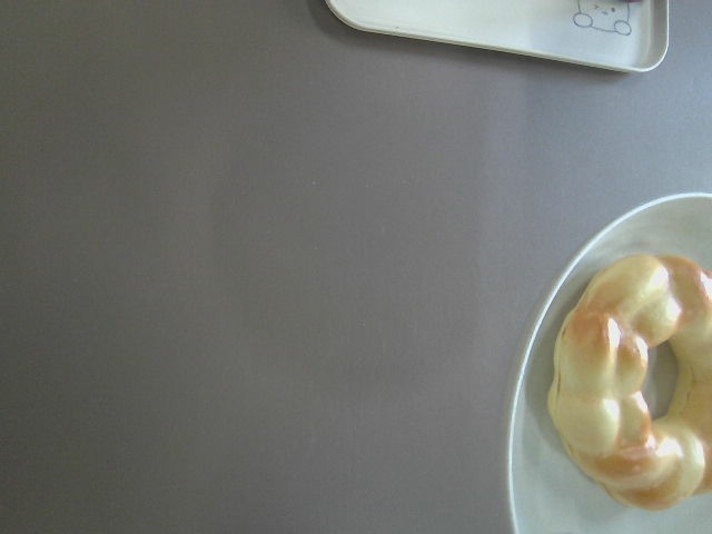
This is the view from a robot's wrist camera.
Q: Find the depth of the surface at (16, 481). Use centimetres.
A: 31 cm from the camera.
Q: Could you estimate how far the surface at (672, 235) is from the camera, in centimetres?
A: Somewhere near 20 cm.
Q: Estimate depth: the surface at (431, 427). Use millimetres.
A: It's roughly 389 mm from the lens.
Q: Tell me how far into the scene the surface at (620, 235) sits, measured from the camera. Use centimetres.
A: Estimated at 19 cm.
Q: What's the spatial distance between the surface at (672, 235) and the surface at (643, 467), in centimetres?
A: Roughly 9 cm in a straight line.
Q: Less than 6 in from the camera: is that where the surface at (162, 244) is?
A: no
